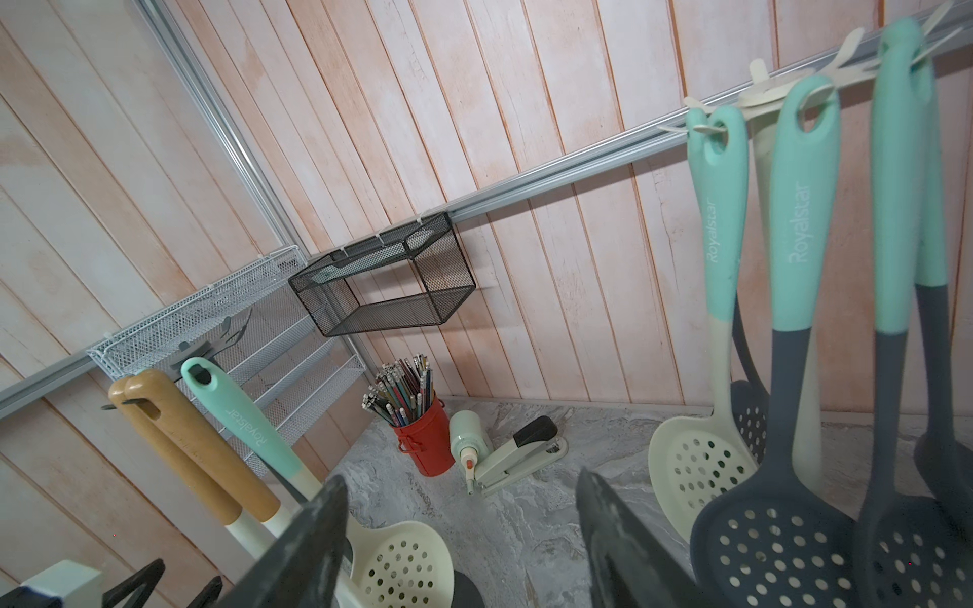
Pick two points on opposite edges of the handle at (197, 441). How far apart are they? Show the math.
Actual size ~ 13.2 cm
Opposite edges: (137, 376), (268, 519)
Apparent size = sqrt((268 - 137)**2 + (519 - 376)**2) = 194 px
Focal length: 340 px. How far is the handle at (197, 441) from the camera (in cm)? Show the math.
Distance from the camera = focal length * actual size / apparent size = 340 * 13.2 / 194 = 23.1 cm
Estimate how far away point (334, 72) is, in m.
0.58
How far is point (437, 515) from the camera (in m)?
0.55
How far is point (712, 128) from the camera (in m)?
0.16
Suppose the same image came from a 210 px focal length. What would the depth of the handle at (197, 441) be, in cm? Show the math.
Distance from the camera = focal length * actual size / apparent size = 210 * 13.2 / 194 = 14.3 cm
